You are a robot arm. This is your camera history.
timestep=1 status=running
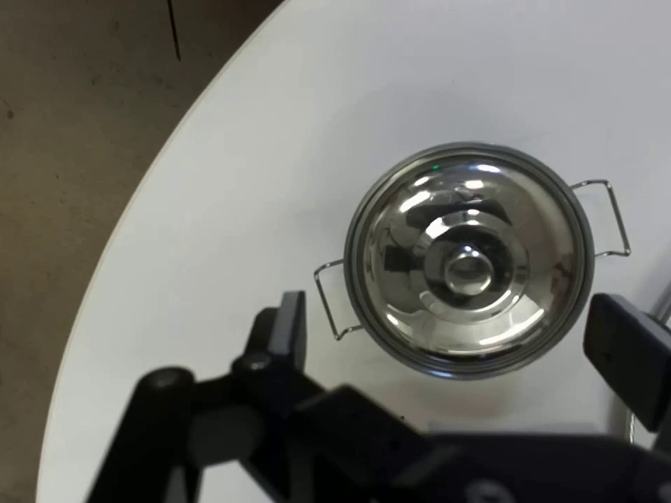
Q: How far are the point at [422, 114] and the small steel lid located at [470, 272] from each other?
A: ~0.085 m
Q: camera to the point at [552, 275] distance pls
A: ~0.200 m
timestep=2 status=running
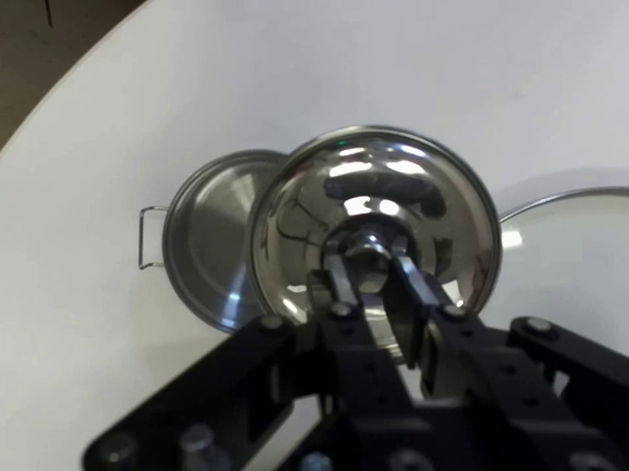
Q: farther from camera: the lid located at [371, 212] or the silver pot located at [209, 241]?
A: The silver pot
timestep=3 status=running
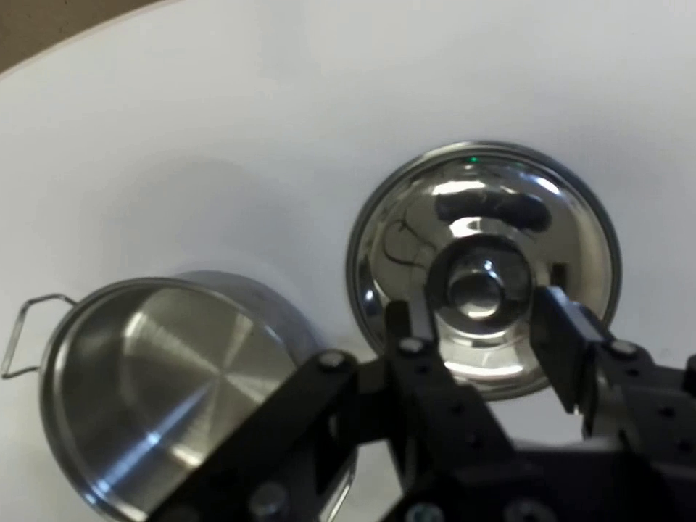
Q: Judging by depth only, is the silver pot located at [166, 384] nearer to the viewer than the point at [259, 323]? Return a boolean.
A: False
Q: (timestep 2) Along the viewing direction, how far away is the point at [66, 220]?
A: ~0.278 m
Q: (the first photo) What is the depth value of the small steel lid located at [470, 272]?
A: ~0.201 m
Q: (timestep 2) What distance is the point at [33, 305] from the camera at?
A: ~0.288 m
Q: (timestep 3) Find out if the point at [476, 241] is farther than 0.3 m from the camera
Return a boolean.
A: False
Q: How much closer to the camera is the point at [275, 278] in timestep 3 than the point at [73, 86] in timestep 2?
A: 0.060 m
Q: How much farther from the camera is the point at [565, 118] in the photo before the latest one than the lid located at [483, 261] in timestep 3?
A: 0.106 m
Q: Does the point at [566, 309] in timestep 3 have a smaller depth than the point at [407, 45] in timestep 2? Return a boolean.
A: True
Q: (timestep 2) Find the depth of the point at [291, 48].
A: ~0.266 m
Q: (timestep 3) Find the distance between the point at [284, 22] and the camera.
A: ~0.186 m
